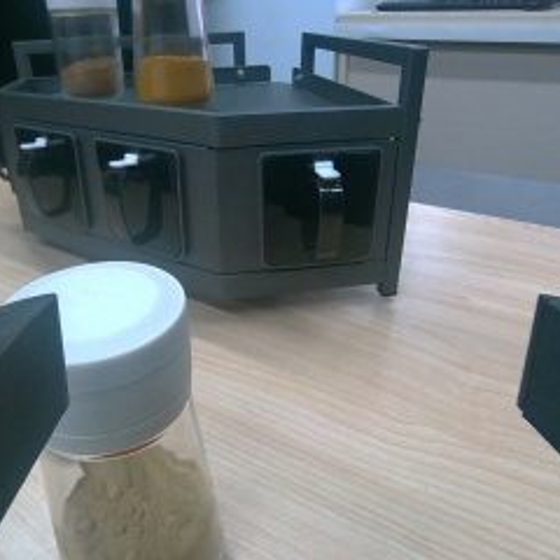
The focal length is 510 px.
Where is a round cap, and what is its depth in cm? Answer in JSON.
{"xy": [122, 297], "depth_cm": 15.9}
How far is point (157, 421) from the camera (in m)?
0.155
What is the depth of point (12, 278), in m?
0.465
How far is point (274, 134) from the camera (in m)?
0.327
